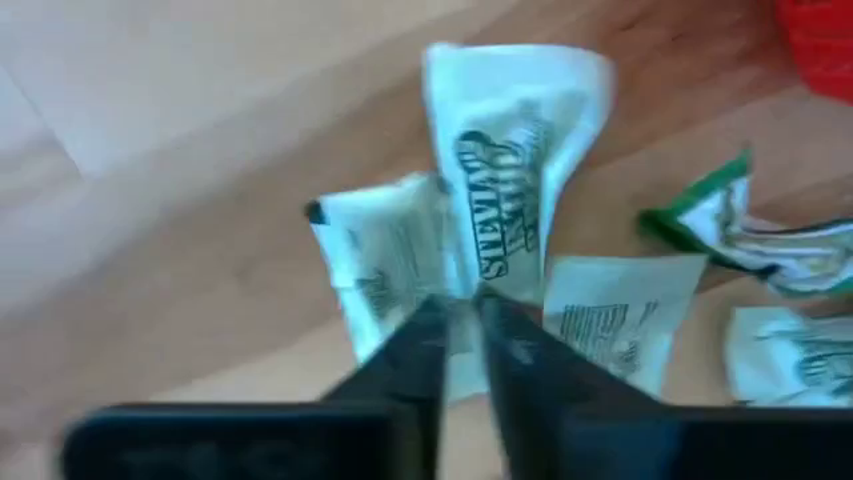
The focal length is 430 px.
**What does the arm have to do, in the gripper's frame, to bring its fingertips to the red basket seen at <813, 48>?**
Right by 68 millimeters; up by 63 millimeters; back by 1 millimeter.

